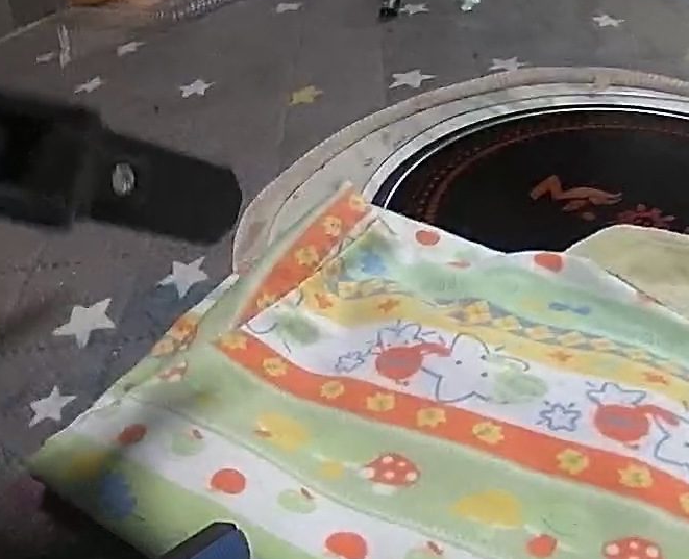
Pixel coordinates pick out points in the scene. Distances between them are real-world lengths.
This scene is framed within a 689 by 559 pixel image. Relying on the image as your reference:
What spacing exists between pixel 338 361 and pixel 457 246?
75mm

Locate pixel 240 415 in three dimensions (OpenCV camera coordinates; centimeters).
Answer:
(-2.9, 3.7, 20.9)

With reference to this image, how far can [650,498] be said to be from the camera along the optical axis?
16.4 cm

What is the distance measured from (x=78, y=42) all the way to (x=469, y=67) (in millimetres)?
329

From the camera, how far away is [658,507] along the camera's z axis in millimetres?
162

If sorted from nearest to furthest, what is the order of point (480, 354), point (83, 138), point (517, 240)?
1. point (83, 138)
2. point (480, 354)
3. point (517, 240)

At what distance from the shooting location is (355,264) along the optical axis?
0.265 meters

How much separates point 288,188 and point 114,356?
4.70 inches

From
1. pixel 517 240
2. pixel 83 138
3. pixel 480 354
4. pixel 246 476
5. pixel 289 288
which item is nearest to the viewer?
pixel 83 138

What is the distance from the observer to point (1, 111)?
0.351ft

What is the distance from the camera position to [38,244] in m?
0.334

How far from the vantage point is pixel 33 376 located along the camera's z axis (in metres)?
0.262

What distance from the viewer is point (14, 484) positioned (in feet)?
0.728

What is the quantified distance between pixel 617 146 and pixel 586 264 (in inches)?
5.73

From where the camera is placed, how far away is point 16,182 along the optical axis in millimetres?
112

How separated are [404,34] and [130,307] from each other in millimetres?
301

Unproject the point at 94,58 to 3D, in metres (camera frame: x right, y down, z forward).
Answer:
(-0.191, -0.164, 0.535)

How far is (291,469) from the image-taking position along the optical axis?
18.9 centimetres

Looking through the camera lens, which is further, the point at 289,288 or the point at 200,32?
the point at 200,32

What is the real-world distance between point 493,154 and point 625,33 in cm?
20.4

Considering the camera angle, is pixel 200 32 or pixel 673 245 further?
pixel 200 32

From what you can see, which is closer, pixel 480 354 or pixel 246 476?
pixel 246 476

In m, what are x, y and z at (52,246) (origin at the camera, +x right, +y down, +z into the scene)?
(-0.134, -0.017, 0.331)
